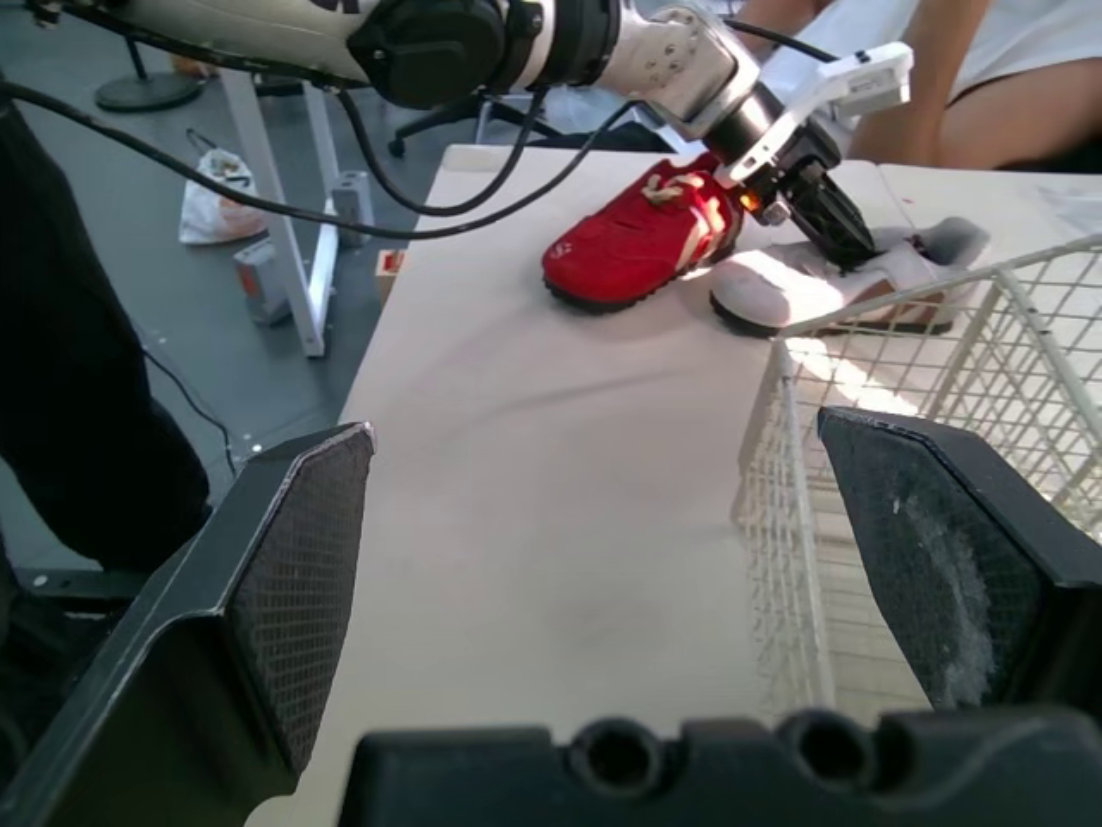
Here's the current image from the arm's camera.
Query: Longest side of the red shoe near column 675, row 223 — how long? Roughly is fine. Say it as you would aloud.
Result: Thirteen centimetres.
